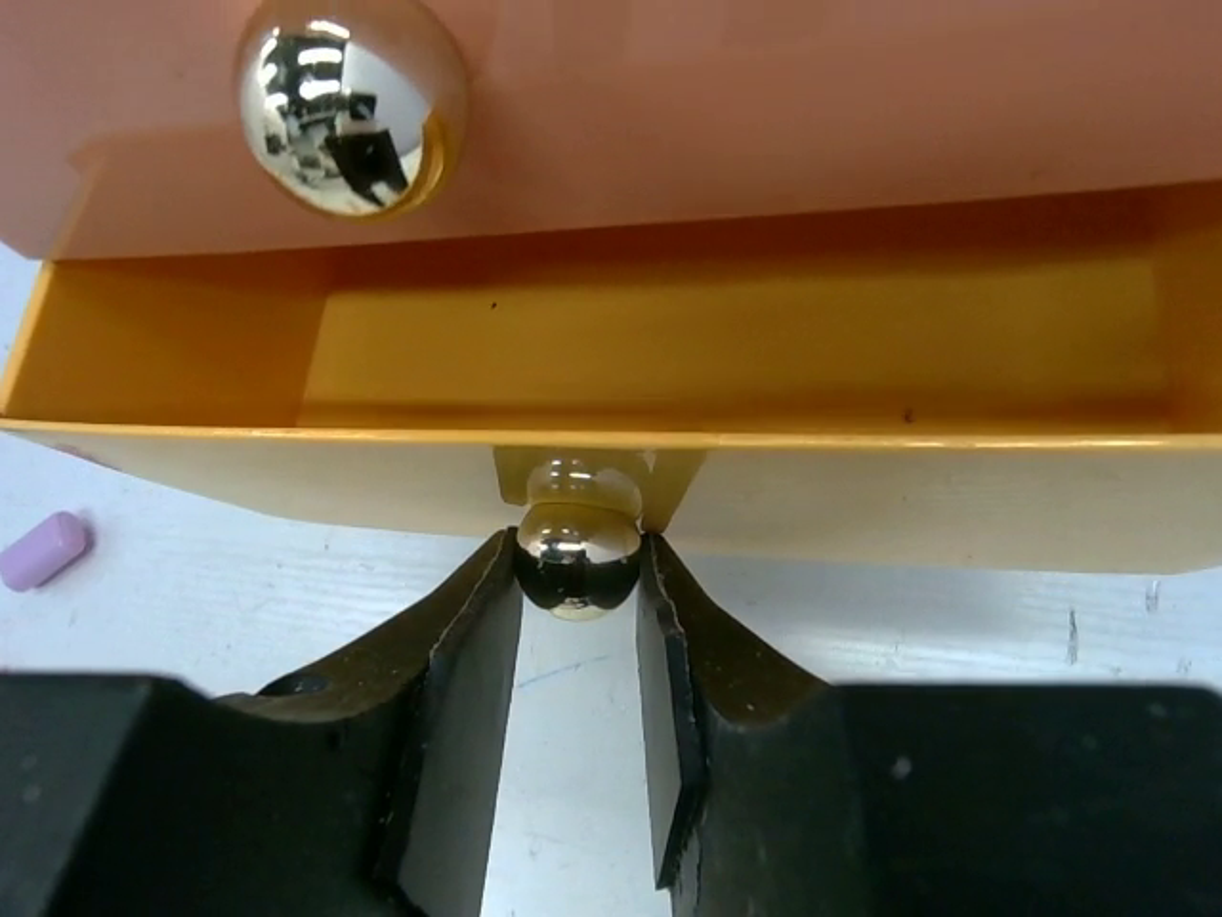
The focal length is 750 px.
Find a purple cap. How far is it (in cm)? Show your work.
Location: (48, 549)
Edges: (28, 532), (58, 572)
Size in the image = √((58 − 28)² + (572 − 532)²) = 50 px
Physical size ≈ 2.4 cm
Depth = focal length × physical size ÷ size in the image = 750 × 2.4 ÷ 50 = 36.0 cm
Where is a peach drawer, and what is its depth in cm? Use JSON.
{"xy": [957, 383], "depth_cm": 15.7}
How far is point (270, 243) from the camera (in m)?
0.12
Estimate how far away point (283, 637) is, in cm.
31.2
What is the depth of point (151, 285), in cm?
16.4
